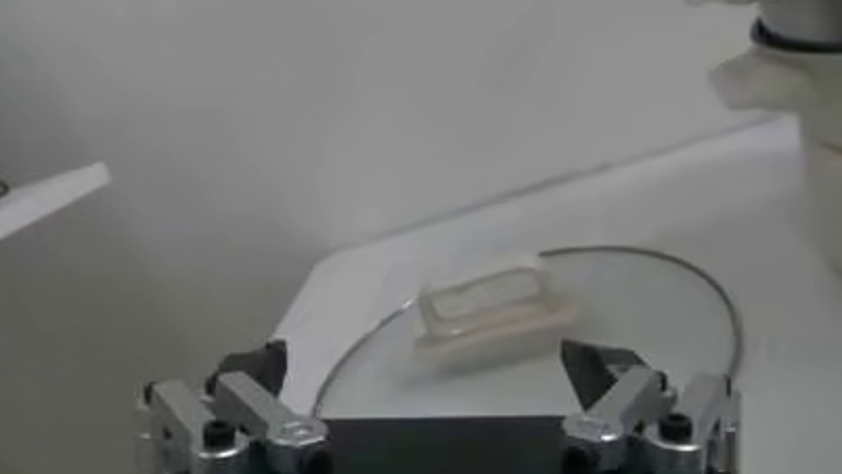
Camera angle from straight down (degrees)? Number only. 70
